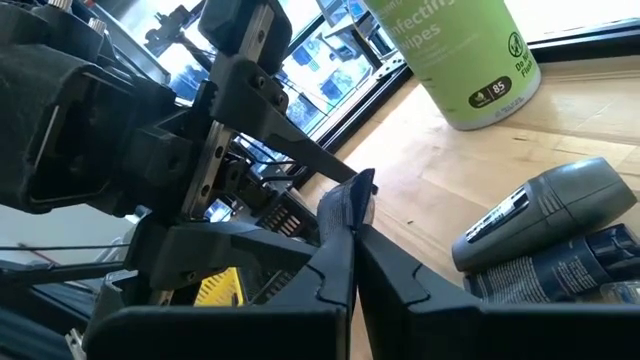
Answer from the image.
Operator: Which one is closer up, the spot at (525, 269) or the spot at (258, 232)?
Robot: spot at (258, 232)
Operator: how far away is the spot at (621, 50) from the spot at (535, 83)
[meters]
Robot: 0.066
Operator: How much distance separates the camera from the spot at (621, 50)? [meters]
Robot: 0.281
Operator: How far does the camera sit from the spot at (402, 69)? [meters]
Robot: 0.590
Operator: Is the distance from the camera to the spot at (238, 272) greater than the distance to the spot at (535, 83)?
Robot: Yes.
